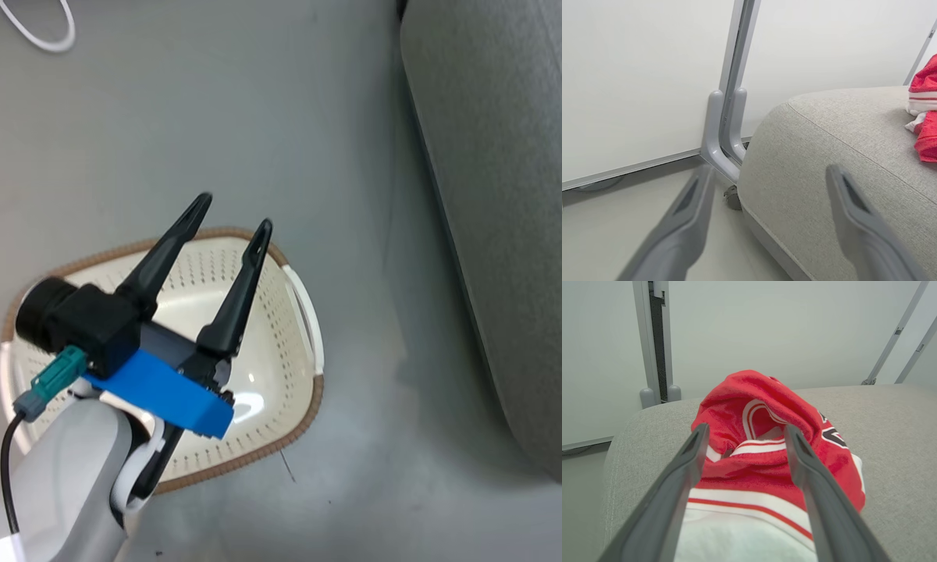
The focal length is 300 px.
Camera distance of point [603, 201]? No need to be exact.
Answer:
The camera is 27 inches from point [603, 201].
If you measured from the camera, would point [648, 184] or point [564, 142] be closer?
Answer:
Point [564, 142], I think.
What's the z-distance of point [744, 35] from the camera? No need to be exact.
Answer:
It's about 28 inches away.
